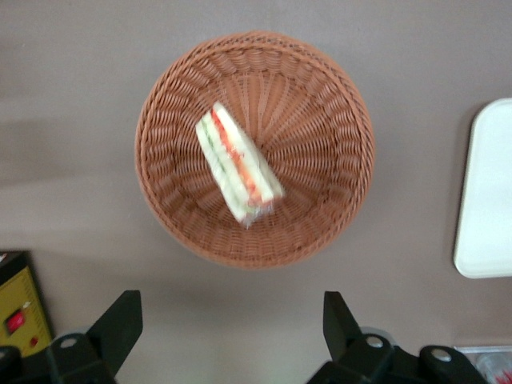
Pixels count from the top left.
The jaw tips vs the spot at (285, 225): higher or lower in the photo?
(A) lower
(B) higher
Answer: A
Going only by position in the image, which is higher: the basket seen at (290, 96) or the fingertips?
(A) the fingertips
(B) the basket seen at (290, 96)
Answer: B
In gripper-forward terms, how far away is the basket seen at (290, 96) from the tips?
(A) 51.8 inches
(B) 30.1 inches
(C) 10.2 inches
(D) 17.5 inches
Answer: C
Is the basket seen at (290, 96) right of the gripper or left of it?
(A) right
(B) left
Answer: A
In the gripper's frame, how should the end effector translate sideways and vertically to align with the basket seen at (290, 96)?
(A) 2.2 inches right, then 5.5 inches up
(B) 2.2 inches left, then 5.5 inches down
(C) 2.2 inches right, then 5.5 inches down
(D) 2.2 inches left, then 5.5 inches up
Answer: A
